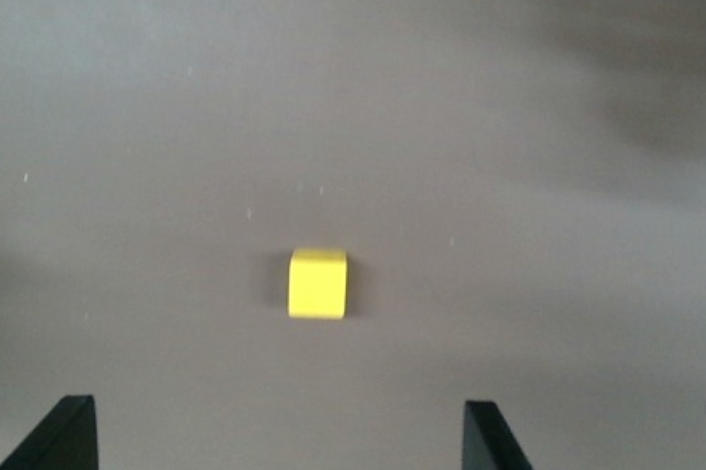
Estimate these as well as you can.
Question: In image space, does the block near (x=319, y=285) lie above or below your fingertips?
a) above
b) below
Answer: a

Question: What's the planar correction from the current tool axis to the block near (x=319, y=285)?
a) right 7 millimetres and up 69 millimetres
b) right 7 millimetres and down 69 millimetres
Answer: b

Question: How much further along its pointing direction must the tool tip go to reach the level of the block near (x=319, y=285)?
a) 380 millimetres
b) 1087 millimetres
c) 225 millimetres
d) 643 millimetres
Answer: a

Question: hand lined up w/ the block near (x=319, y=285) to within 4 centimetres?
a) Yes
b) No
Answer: b

